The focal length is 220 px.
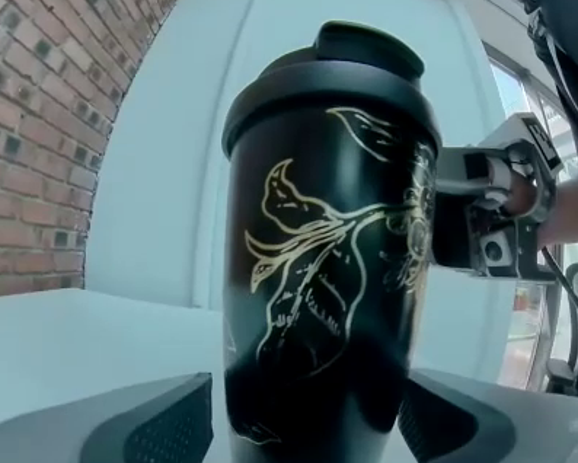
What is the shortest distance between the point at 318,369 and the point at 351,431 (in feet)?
0.115

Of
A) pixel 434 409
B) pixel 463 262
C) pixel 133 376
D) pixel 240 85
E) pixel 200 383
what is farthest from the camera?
pixel 240 85

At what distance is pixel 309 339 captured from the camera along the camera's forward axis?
2.55 inches

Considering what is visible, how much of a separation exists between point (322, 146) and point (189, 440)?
13.6 centimetres

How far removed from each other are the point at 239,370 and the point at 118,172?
2.466 feet

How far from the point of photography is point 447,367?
491 mm

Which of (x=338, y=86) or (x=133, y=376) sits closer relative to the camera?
(x=338, y=86)

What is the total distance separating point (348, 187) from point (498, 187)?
0.154 m

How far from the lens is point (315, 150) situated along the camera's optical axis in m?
0.071

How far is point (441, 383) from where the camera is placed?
0.224 feet

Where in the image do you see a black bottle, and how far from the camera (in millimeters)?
(326, 291), 66 millimeters

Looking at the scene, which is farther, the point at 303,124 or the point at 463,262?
the point at 463,262

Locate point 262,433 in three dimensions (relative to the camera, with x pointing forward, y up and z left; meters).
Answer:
(0.067, -0.081, 0.012)

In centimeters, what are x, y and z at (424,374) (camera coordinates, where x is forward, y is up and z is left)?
(7.9, -6.6, -6.4)

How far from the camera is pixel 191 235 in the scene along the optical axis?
54.4cm

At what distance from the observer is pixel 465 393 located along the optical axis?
2.18 inches

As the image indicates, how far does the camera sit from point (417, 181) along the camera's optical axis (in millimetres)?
66

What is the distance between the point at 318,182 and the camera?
7.0 cm
